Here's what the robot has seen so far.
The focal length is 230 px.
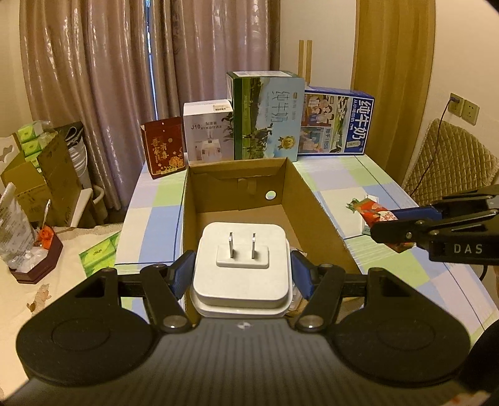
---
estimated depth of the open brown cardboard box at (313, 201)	38.1 cm
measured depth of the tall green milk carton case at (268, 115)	61.3 cm
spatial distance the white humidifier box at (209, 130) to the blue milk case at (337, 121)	41.8 cm
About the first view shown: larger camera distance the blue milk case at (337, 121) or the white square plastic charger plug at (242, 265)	the blue milk case
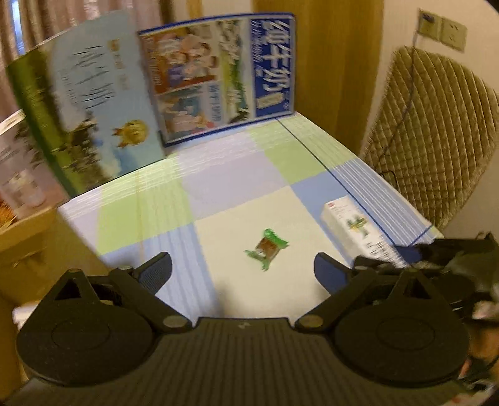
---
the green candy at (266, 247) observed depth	23.8 cm
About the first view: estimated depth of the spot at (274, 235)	14.5 cm
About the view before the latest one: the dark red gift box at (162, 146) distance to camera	60.5 cm
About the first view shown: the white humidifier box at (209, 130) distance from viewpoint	60.5 cm
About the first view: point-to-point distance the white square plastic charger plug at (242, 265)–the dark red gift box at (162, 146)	55.9 cm
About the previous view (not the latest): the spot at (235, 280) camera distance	11.7 cm
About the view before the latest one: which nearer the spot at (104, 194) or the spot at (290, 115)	the spot at (290, 115)
